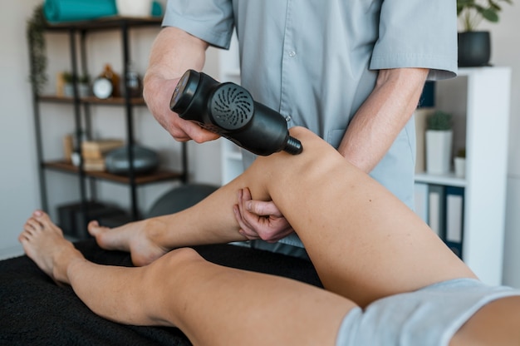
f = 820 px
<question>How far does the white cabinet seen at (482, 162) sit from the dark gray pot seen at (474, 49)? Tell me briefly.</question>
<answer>1 foot</answer>
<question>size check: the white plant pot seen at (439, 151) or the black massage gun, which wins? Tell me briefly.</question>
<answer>Probably the black massage gun.</answer>
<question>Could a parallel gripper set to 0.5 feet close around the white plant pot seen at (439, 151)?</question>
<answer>Yes.</answer>
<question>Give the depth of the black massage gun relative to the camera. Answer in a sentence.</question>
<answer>It's roughly 5 feet from the lens.</answer>
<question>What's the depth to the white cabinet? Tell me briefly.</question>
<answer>Maybe 8 feet.</answer>
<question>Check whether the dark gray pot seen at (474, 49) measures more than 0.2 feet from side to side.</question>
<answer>Yes.</answer>
